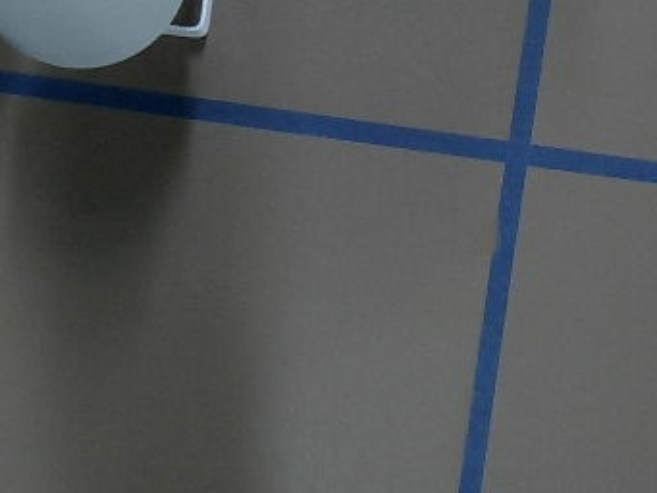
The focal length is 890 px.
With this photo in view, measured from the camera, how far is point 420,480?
15.82 inches

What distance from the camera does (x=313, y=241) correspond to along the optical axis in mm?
396

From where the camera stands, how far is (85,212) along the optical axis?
396mm

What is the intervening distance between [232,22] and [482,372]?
0.19 m

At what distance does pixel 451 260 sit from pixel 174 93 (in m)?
0.14

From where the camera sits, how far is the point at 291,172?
0.39m

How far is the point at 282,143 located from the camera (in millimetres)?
393

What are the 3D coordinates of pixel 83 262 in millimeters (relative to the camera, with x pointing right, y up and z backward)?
(-108, -7, -397)

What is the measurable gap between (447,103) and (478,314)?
9.5cm

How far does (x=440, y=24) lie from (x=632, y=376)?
0.588ft

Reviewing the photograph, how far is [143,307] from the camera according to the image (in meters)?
0.40

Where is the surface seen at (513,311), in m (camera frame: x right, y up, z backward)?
(0.082, -0.029, -0.397)

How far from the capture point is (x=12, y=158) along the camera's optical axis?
0.40 meters

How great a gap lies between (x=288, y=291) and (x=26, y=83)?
0.15m

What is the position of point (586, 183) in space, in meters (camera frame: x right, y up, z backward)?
(0.115, 0.028, -0.393)

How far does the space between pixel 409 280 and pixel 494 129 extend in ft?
0.25

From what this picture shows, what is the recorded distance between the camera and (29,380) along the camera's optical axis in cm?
40.0

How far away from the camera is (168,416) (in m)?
0.40
